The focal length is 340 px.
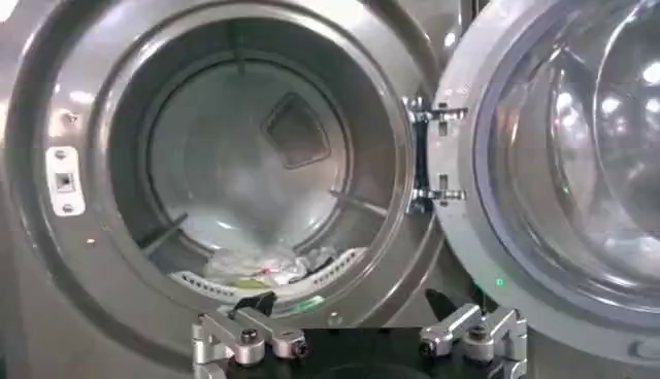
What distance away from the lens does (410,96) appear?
0.629 ft

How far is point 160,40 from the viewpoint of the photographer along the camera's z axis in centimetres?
18.3

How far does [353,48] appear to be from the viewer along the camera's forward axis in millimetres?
196

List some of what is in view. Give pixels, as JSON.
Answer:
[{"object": "clothes", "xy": [263, 270]}]

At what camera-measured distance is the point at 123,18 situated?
201mm

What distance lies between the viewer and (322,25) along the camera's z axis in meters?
0.20
